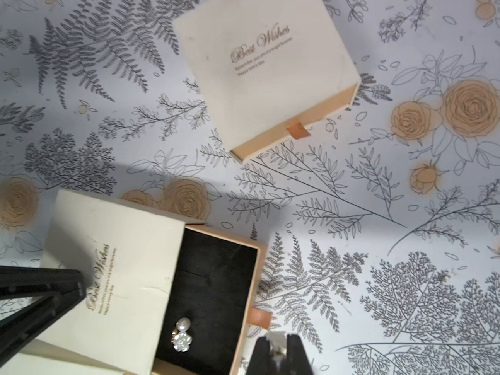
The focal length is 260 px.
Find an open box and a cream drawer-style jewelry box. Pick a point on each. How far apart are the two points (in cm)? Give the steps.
Open box: at (125, 302), depth ≈ 16.3 cm
Cream drawer-style jewelry box: at (117, 275), depth ≈ 16.5 cm
Offset across the image ≈ 1.6 cm
Depth offset = 16.5 - 16.3 = 0.2 cm
Total distance = √(offset across the image² + depth offset²) = √(1.6² + 0.2²) = 1.6 cm
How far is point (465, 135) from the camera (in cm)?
17.9
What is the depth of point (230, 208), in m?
0.195
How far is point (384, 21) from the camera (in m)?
0.189
